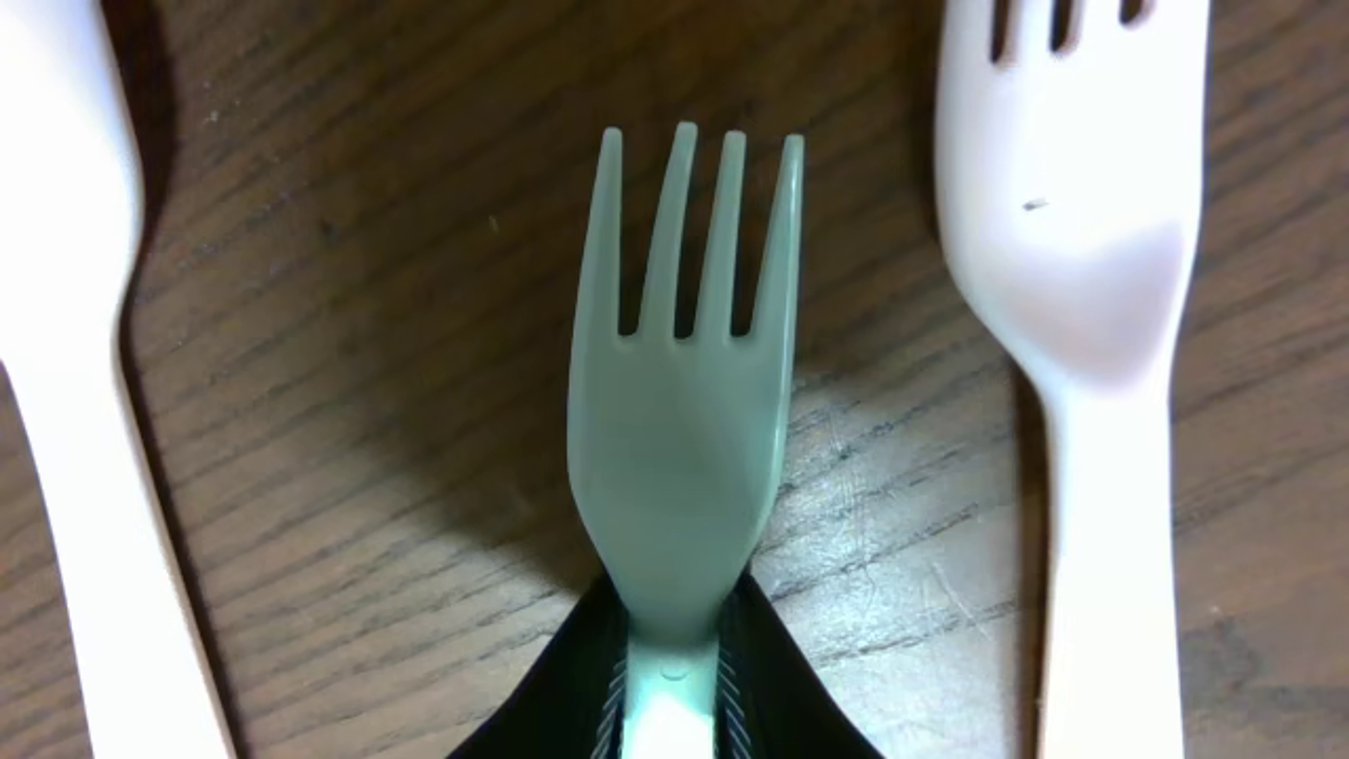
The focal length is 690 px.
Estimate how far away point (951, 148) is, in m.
0.069
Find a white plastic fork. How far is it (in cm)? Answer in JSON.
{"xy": [677, 401], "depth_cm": 8.1}
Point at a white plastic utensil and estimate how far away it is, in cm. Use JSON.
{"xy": [1069, 125], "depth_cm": 6.5}
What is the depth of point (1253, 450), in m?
0.084
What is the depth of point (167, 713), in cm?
10.7
